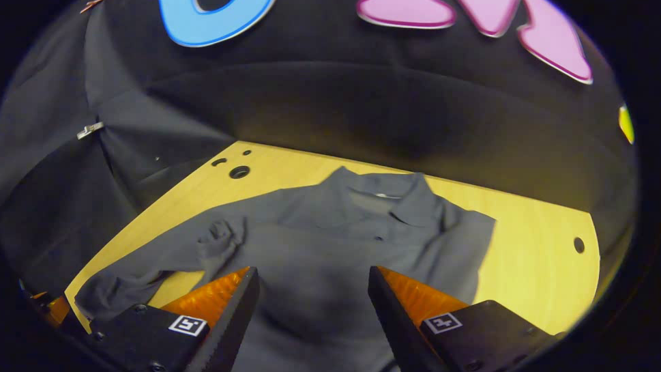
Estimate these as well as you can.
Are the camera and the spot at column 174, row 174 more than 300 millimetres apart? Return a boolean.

True

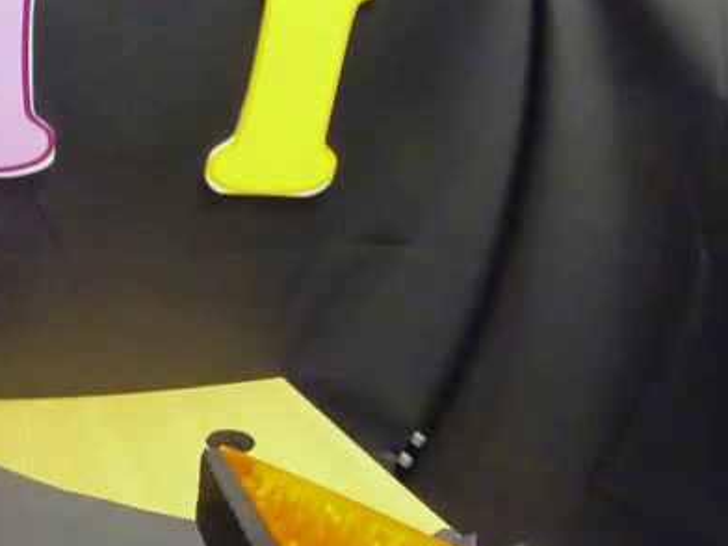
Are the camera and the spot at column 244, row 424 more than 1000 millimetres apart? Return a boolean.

False

